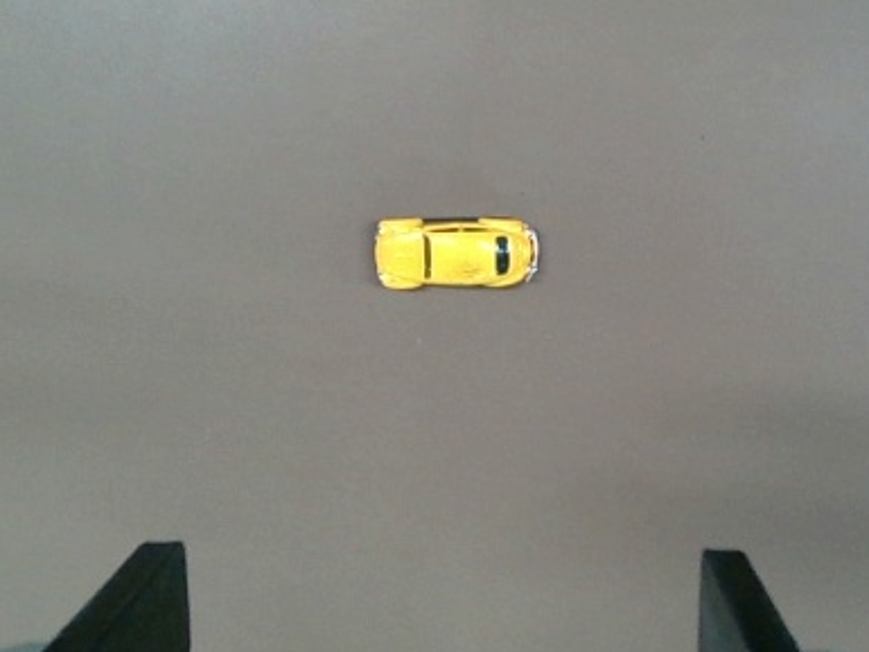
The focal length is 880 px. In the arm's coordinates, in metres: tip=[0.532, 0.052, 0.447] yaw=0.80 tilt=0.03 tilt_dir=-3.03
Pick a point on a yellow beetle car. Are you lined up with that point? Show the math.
Yellow beetle car: pixel (490, 251)
Spot straight below the gripper: (499, 277)
Gap right in the picture ≈ -0.005 m
Gap up in the picture ≈ 0.018 m
Picture right, in the arm's axes = (cos(yaw), sin(yaw)) = (cos(0.80), sin(0.80)) = (0.697, 0.717)
Picture up, in the arm's axes = (-sin(yaw), cos(yaw)) = (-0.717, 0.697)
Move = gap right × picture right + gap up × picture up = -0.005 × (0.697, 0.717) + 0.018 × (-0.717, 0.697) = (-0.016, 0.009) m
Goal = tip + move = (0.532, 0.052) + (-0.016, 0.009) = (0.516, 0.061) m
Distance to move = √((-0.016)² + 0.009²) = 0.018 m
Lined up (within 0.02 m)? 0.018 < 0.02, so yes
